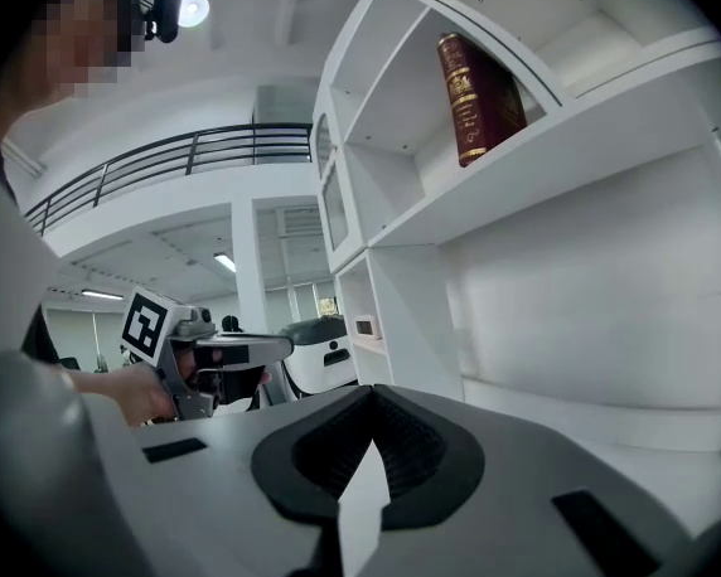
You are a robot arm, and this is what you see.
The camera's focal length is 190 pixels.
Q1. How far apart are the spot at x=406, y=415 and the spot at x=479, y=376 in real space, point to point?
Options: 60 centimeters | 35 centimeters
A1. 60 centimeters

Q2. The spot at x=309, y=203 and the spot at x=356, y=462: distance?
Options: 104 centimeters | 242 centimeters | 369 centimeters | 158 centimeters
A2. 242 centimeters

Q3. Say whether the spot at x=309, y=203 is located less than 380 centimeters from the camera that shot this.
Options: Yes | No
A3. Yes

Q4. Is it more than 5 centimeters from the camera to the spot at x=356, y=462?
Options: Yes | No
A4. Yes

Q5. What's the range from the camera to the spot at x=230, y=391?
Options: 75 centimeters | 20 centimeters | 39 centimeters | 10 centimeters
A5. 20 centimeters

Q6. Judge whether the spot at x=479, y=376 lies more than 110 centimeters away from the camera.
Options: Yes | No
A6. No

